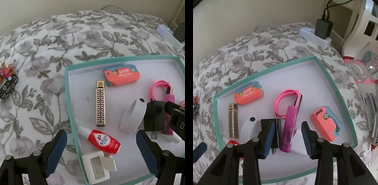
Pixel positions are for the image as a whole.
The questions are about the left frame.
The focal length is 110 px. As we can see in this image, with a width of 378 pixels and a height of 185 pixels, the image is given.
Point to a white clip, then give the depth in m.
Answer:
[98,167], 0.146 m

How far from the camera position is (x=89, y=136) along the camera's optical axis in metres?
0.16

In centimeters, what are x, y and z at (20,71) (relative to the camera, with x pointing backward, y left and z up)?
(-24.0, 19.2, 5.9)

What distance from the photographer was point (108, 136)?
154 mm

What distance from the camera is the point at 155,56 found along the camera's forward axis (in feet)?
0.71

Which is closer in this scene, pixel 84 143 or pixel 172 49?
pixel 84 143

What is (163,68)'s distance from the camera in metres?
0.23

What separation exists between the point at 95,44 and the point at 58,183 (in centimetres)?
32.0

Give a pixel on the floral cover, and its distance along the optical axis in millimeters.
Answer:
(34, 55), 242 millimeters

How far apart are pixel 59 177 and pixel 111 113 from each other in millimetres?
158

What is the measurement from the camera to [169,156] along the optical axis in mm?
54

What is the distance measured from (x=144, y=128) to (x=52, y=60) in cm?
24.7

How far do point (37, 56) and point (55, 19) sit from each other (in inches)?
8.25

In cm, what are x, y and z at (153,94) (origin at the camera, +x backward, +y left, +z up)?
(-20.3, -12.9, -0.2)

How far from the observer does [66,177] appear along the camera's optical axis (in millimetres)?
148

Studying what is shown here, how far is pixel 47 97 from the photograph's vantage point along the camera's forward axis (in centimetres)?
21.0

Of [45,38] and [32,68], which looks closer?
[32,68]

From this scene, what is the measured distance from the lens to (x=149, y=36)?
282mm

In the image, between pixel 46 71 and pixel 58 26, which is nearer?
pixel 46 71
